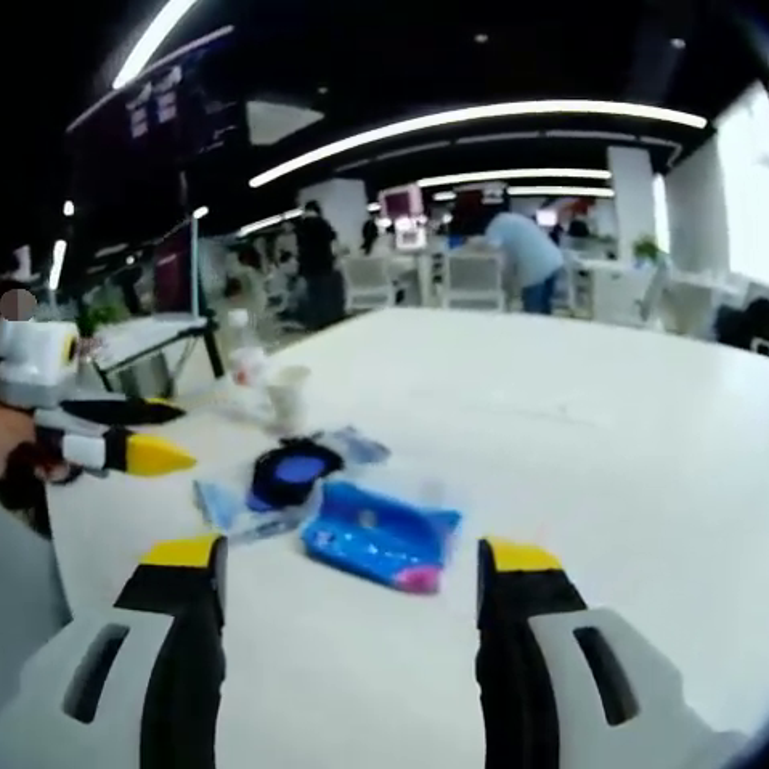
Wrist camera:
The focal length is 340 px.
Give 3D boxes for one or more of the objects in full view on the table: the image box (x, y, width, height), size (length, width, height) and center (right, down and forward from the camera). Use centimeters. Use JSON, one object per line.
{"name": "blue plastic packet", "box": [302, 480, 160, 114], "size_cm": [12.3, 6.3, 4.3], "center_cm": [-0.4, 12.8, 26.5]}

